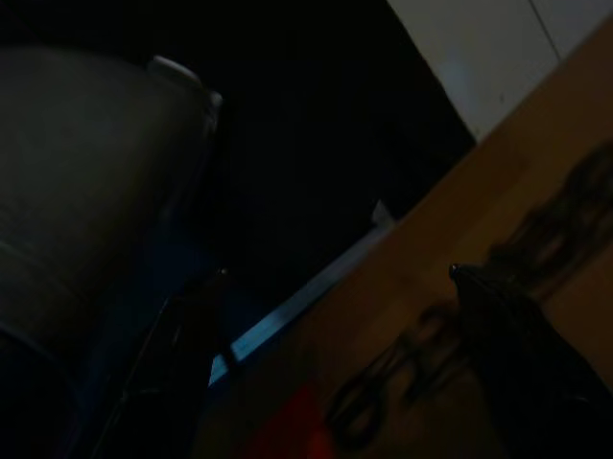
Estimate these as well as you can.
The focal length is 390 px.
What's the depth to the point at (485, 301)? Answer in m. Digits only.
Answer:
0.092
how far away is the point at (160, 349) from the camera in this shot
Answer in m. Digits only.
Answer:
0.075
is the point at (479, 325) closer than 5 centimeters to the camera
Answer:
Nope
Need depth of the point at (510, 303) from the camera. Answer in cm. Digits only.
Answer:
8.4
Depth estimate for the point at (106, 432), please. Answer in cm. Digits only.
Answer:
6.3
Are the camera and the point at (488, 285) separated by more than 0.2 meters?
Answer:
Nope
